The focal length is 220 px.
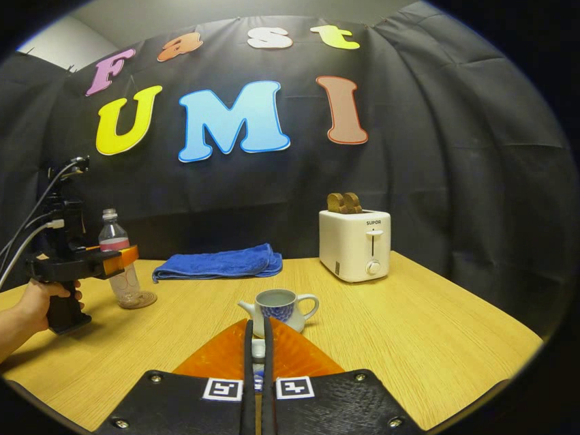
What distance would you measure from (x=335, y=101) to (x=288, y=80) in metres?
0.186

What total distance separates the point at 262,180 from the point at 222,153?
0.536 ft

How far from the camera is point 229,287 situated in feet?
1.512

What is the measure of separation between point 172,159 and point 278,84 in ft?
1.560

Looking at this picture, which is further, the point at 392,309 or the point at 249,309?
the point at 392,309

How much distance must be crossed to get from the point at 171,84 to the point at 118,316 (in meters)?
0.885

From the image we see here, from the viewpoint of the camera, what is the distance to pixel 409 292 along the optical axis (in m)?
0.371

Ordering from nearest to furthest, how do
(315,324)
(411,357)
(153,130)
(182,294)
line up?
(411,357) < (315,324) < (182,294) < (153,130)

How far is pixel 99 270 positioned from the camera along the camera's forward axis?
7.90 inches

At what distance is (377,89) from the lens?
65.5 cm

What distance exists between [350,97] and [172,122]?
2.082 feet

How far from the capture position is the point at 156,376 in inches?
2.09

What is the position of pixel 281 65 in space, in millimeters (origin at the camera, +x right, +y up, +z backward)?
(0, 648, -634)

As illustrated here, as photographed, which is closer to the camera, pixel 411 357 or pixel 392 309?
pixel 411 357

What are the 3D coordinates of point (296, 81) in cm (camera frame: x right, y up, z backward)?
(4.7, 55.1, -64.0)

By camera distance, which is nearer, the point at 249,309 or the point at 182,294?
the point at 249,309

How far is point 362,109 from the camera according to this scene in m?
0.660

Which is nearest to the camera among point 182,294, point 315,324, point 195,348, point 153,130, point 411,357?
point 411,357

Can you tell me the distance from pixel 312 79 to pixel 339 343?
856mm

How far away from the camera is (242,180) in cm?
64.7

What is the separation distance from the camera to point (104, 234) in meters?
0.272

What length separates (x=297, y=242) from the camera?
0.672 metres

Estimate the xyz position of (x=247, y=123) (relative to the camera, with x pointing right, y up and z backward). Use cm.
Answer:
(-12.5, 34.8, -63.5)
